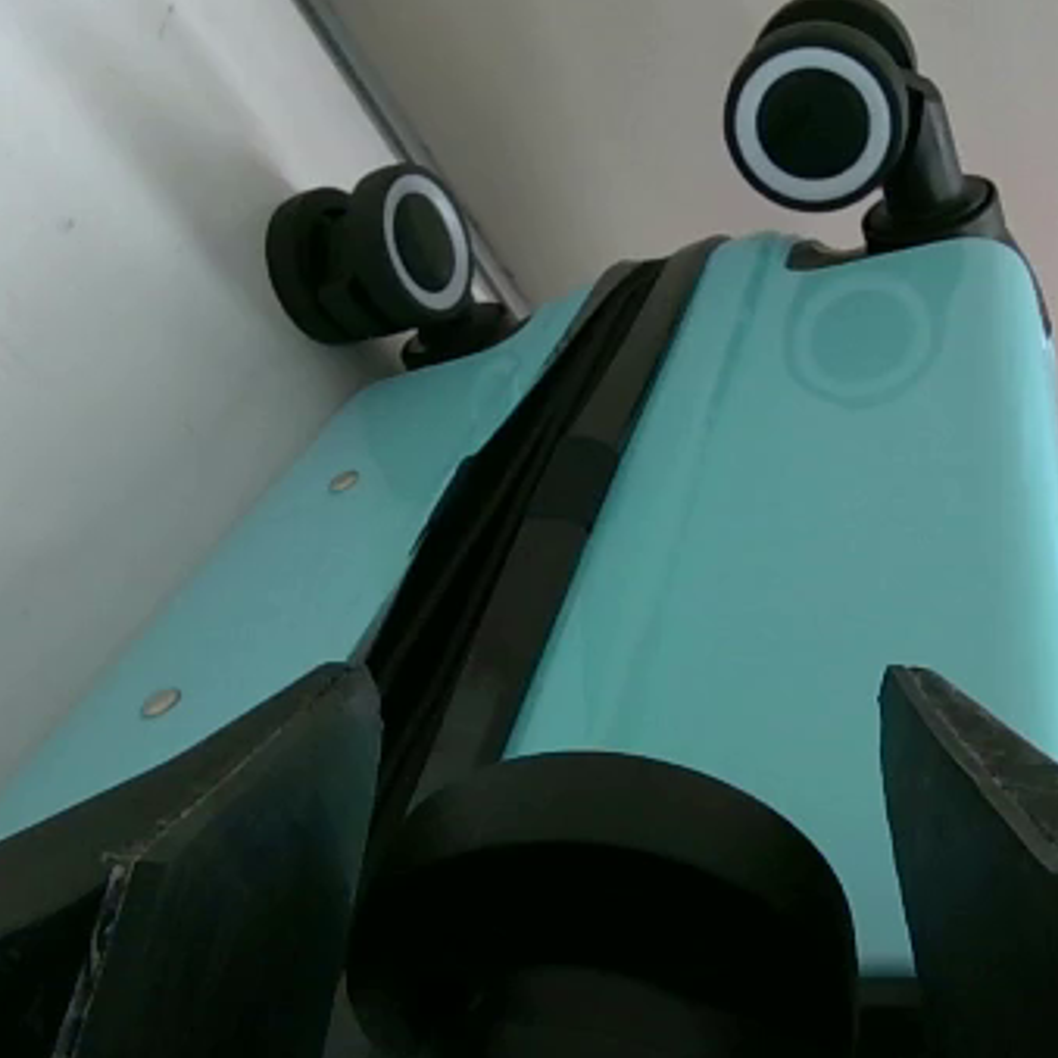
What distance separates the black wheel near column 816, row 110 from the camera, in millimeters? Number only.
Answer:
343
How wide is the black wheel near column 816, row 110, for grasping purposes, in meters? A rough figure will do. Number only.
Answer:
0.05
